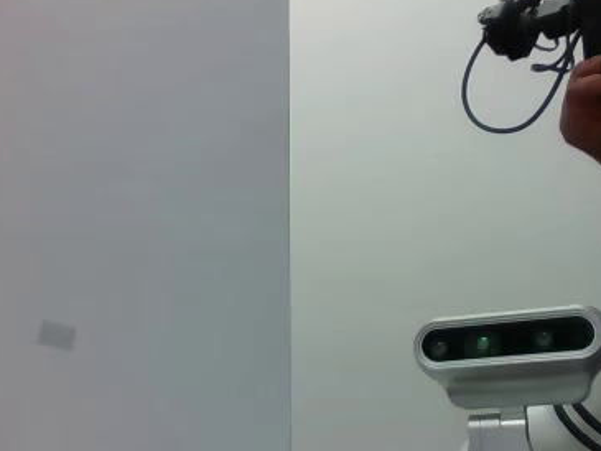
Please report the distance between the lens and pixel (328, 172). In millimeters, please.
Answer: 1743 mm
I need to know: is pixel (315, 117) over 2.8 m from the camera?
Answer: no
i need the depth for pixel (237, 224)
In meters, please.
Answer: 0.826 m
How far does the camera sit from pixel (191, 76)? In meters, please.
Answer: 0.834 m
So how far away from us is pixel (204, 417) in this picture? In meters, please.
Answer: 0.807 m
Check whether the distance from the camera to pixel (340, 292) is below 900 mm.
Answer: no
